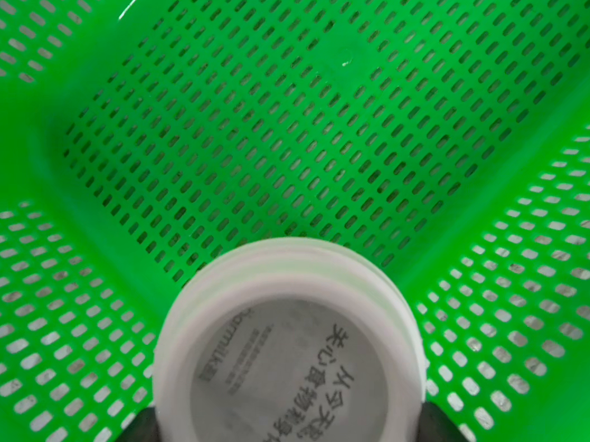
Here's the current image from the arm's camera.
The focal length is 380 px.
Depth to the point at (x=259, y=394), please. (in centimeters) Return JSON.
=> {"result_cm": 9.7}
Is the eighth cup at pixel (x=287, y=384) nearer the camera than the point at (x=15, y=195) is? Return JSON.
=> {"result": true}
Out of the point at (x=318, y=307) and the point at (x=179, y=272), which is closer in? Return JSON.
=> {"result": "point at (x=318, y=307)"}
